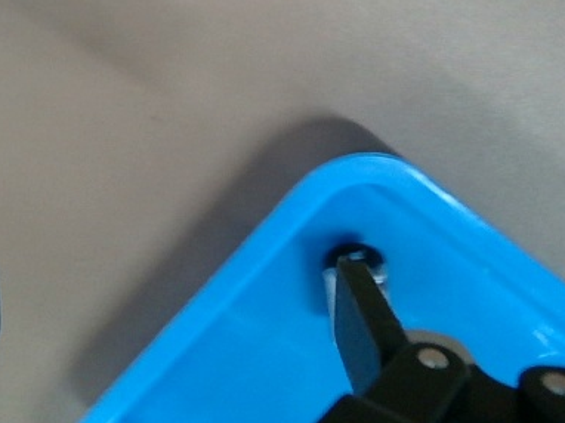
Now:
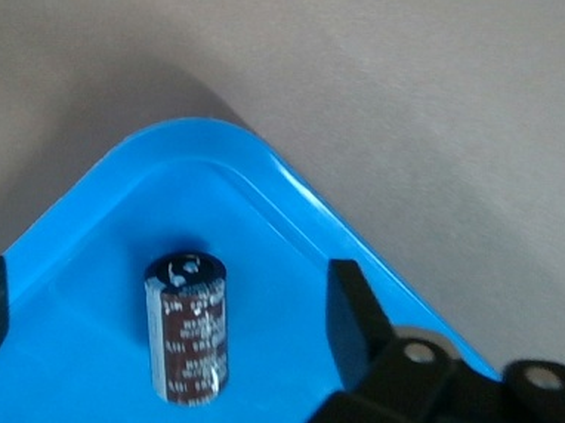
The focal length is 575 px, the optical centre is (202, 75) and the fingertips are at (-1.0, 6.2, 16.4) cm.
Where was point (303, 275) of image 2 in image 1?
[444, 252]
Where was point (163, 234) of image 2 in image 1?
[331, 233]
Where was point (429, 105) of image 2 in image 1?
[528, 113]
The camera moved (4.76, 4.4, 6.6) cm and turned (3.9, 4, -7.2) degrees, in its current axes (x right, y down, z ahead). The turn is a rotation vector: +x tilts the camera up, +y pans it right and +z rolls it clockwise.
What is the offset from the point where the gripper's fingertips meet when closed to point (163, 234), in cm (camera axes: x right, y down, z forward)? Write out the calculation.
Same point in image 1: (331, 233)
Lens distortion: small
Without the rotation = (331, 233) rotated by (-3.9, -4, 7.2) degrees = (269, 286)
Parallax in x = 269 - 163 = 106 px
Pixels from centre = 269 - 202 = 67 px
Depth = (focal length * move right - pixels from centre * move ahead) / parallax = (575 * 4.76 - 67 * 6.6) / 106 = (2737 - 442.2) / 106 = 2294.8 / 106 = 21.6 cm
Right of the camera = (x - centre x) * depth / focal length = (163 - 202) * 21.6 / 575 = -1.5 cm
Down from the camera = (y - centre y) * depth / focal length = (234 - 75) * 21.6 / 575 = 6.0 cm
Offset = (right, down, depth) - fingertips = (-1.5, 6.0, 21.6) - (-1.0, 6.2, 16.4) = (-0.5, -0.2, 5.2) cm
Between the fingers? no
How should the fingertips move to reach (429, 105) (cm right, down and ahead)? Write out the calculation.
Same point in image 1: (528, 113)
Lens distortion: small
Without the rotation = (528, 113) rotated by (-3.9, -4, 7.2) degrees = (470, 188)
Parallax in y = 188 - 105 = 83 px
Pixels from centre = 188 - 75 = 113 px
Depth = (focal length * move down - pixels from centre * move ahead) / parallax = (575 * 4.4 - 113 * 6.6) / 83 = (2530 - 745.8) / 83 = 1784.2 / 83 = 21.5 cm
Right of the camera = (x - centre x) * depth / focal length = (429 - 202) * 21.5 / 575 = 8.5 cm
Down from the camera = (y - centre y) * depth / focal length = (105 - 75) * 21.5 / 575 = 1.1 cm
Offset = (right, down, depth) - fingertips = (8.5, 1.1, 21.5) - (-1.0, 6.2, 16.4) = (9.5, -5.1, 5.1) cm
Between the fingers? no
